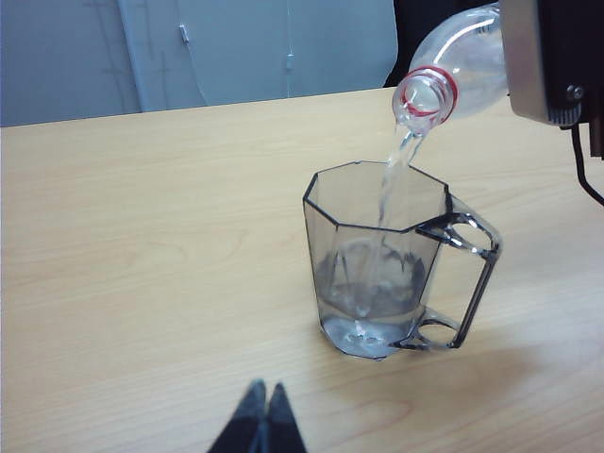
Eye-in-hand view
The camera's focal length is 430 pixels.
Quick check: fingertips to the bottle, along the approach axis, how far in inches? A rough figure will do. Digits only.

7

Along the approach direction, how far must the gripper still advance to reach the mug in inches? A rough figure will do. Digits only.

5

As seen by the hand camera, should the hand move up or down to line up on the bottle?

up

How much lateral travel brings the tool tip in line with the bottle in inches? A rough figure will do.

right: 3

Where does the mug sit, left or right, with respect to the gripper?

right

